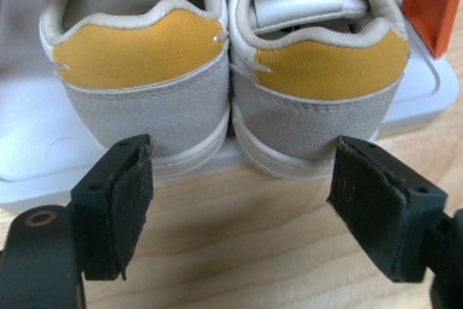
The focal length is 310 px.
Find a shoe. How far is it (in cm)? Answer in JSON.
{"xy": [133, 24], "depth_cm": 7.3}
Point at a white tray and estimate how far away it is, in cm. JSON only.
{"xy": [36, 156], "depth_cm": 13.8}
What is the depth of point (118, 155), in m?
0.083
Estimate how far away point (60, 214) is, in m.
0.065
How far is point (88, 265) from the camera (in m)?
0.069
